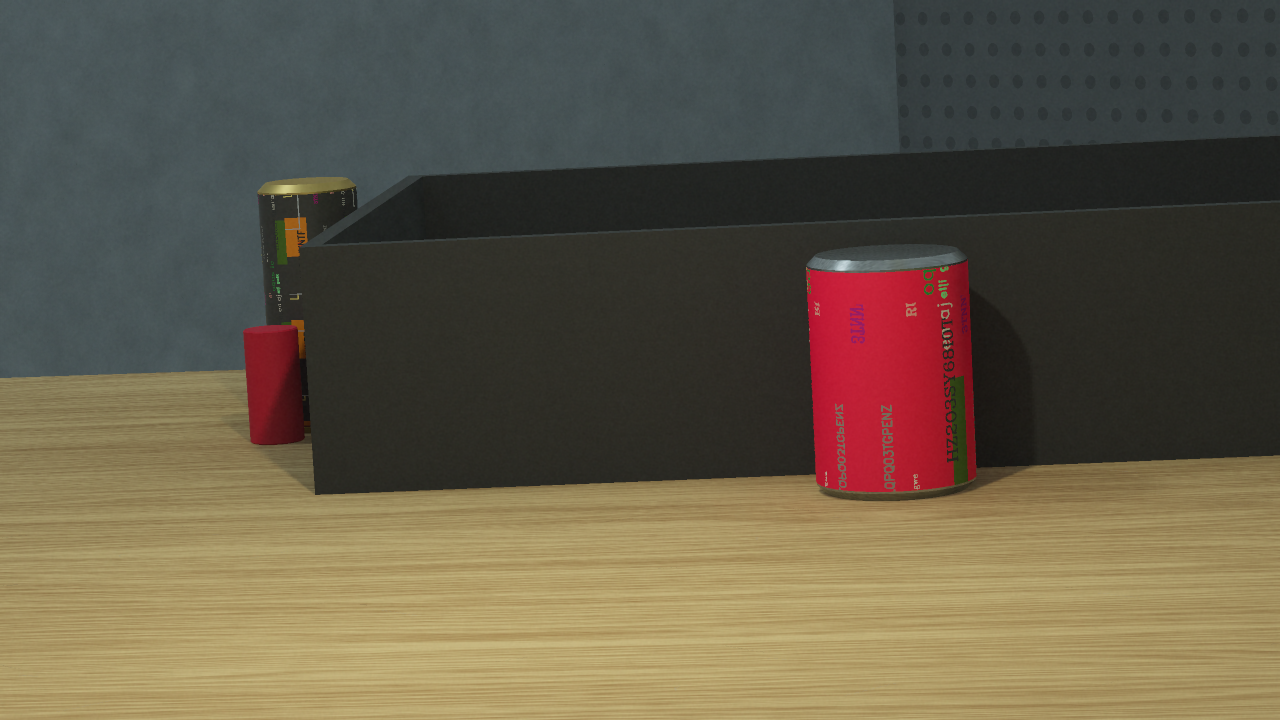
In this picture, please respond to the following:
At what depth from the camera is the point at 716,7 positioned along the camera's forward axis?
6056 mm

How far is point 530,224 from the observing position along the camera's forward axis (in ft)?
6.875

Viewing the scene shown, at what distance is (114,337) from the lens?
17.352ft

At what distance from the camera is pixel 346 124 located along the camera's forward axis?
18.207 ft

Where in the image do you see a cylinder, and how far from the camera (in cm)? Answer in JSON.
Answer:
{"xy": [274, 384], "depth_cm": 188.6}

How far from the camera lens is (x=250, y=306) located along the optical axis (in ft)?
17.880

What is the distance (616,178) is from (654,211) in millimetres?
29

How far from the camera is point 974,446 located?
1.648m

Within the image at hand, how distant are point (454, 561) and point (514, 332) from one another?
0.200 m

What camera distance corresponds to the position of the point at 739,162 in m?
2.082

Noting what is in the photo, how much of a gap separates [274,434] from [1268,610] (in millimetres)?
691

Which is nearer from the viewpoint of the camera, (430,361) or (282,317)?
(430,361)

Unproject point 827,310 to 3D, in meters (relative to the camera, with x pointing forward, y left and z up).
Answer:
(1.625, -0.085, 0.022)

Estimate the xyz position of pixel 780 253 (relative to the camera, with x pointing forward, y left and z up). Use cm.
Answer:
(169.6, -6.7, 5.0)

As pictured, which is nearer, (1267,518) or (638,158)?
(1267,518)

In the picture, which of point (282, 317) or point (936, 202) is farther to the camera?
point (936, 202)

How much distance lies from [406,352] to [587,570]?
24.9cm

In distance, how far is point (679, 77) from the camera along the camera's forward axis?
6010 mm
